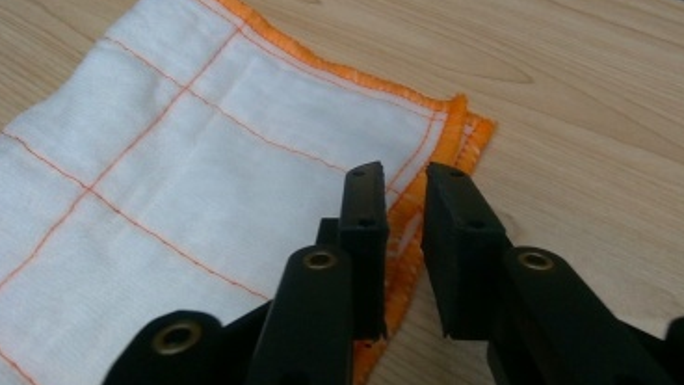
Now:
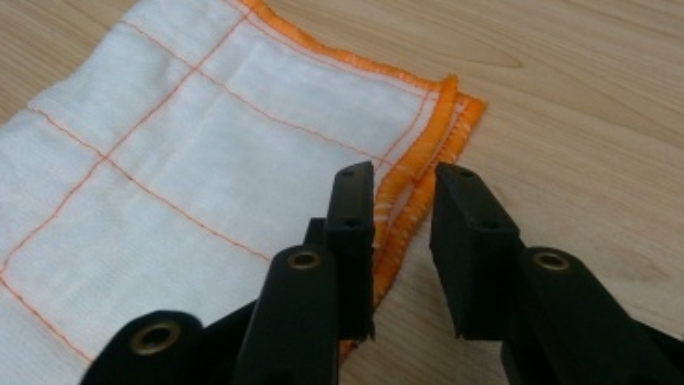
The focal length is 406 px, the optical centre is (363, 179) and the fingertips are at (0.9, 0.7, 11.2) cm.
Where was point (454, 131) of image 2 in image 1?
[463, 154]
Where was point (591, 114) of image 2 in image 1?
[606, 134]
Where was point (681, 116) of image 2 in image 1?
out of view
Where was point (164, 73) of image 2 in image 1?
[152, 94]
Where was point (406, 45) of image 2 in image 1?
[410, 59]
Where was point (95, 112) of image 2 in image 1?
[77, 139]
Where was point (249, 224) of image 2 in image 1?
[248, 260]
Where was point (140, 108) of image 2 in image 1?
[126, 134]
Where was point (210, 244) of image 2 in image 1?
[207, 284]
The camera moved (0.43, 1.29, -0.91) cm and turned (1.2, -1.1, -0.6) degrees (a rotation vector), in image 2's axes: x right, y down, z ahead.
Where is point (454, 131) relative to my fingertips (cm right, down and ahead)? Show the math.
Same point in image 1: (463, 154)
Lens distortion: small
Without the rotation = (463, 154) rotated by (-1.2, 1.1, 0.6) degrees = (471, 164)
Disparity in y = 164 - 131 = 33 px
Pixels from centre = 164 - 179 = -15 px
Depth = (focal length × move down - pixels from centre × move ahead) / disparity = (406 × 1.29 - (-15) × (-0.91)) / 33 = (523.74 - 13.65) / 33 = 510.09 / 33 = 15.5 cm
Right of the camera = (x - centre x) × depth / focal length = (454 - 363) × 15.5 / 406 = 3.5 cm
Down from the camera = (y - centre y) × depth / focal length = (131 - 179) × 15.5 / 406 = -1.8 cm
Offset = (right, down, depth) - fingertips = (3.5, -1.8, 15.5) - (0.9, 0.7, 11.2) = (2.6, -2.5, 4.3) cm
Between the fingers? no
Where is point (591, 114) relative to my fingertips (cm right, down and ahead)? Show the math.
Same point in image 1: (606, 134)
Lens distortion: small
Without the rotation = (606, 134) rotated by (-1.2, 1.1, 0.6) degrees = (617, 145)
Disparity in y = 145 - 114 = 31 px
Pixels from centre = 145 - 179 = -34 px
Depth = (focal length × move down - pixels from centre × move ahead) / disparity = (406 × 1.29 - (-34) × (-0.91)) / 31 = (523.74 - 30.94) / 31 = 492.8 / 31 = 15.9 cm
Right of the camera = (x - centre x) × depth / focal length = (591 - 363) × 15.9 / 406 = 8.9 cm
Down from the camera = (y - centre y) × depth / focal length = (114 - 179) × 15.9 / 406 = -2.5 cm
Offset = (right, down, depth) - fingertips = (8.9, -2.5, 15.9) - (0.9, 0.7, 11.2) = (8.0, -3.2, 4.7) cm
Between the fingers? no
